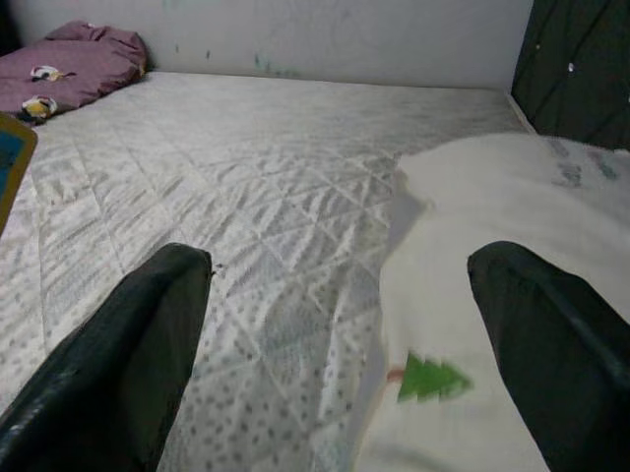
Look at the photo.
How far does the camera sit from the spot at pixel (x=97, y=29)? 1.421 m or so.
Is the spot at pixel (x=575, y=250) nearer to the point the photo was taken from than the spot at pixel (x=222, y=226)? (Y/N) Y
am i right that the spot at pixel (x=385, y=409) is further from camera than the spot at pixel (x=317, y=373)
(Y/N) N
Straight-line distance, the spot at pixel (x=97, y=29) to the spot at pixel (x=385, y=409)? I'd say 1.651 m.
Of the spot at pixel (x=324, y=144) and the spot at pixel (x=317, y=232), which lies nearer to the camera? The nearer one is the spot at pixel (x=317, y=232).
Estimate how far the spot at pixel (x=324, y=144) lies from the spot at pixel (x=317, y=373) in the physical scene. Roughly 0.585 m.
